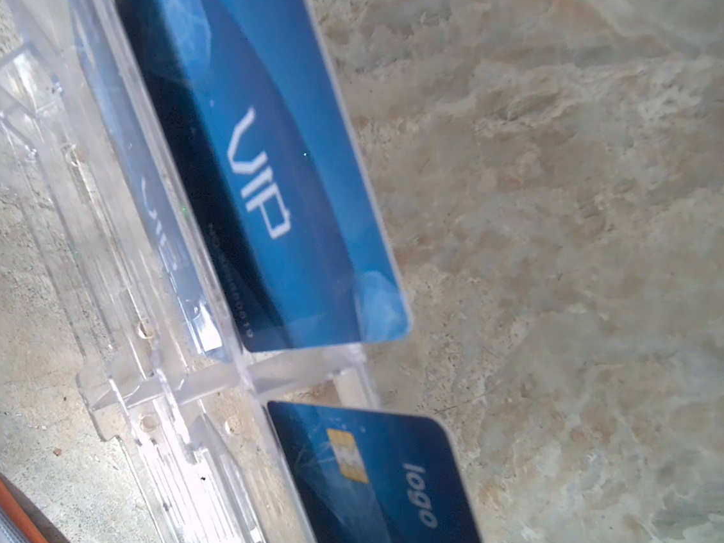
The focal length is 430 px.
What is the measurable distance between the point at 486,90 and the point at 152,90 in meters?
0.126

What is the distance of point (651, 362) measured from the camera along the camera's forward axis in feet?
0.638

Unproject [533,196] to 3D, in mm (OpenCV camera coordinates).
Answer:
(59, -24, 186)

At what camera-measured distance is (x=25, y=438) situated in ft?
0.524

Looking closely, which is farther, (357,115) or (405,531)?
(357,115)

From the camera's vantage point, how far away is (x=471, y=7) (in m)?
0.180

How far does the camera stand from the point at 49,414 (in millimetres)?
161

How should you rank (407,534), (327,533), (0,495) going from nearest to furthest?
(407,534)
(327,533)
(0,495)

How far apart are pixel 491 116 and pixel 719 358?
0.121 metres

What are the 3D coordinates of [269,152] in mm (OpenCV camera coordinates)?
(-17, -19, 76)

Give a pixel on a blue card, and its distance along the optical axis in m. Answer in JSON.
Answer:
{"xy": [385, 520], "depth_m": 0.084}

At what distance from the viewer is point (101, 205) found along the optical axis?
0.532 feet

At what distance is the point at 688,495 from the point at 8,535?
0.288 m

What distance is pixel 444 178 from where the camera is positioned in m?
0.181

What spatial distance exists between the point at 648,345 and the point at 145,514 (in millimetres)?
217

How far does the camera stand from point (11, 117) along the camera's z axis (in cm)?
15.6

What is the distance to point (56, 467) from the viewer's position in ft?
0.532

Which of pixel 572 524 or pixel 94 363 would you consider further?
pixel 572 524
